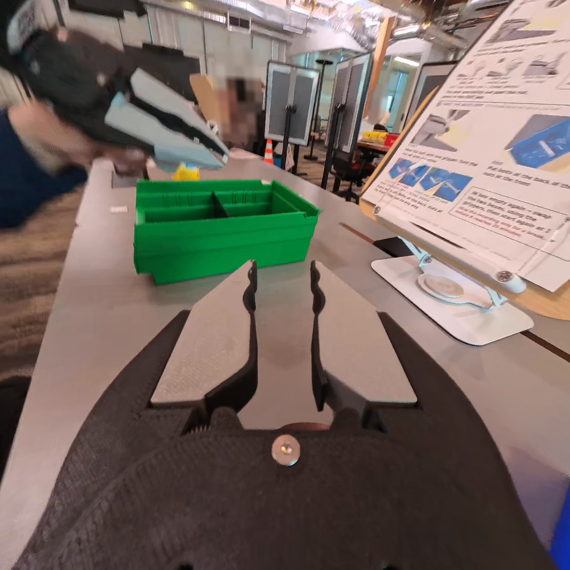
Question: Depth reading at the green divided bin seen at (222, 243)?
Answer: approx. 36.5cm

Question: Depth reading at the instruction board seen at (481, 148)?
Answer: approx. 30.5cm

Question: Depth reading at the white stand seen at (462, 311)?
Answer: approx. 37.8cm

